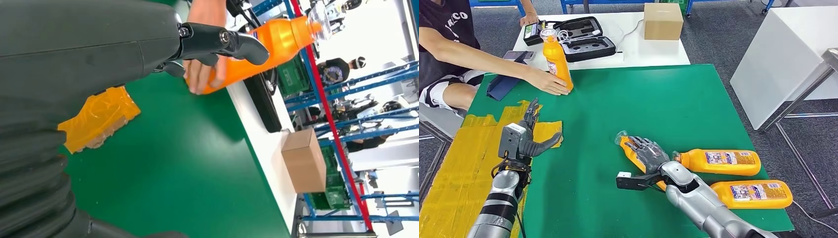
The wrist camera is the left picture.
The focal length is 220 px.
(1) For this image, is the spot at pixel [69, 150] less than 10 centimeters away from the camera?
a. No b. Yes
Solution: a
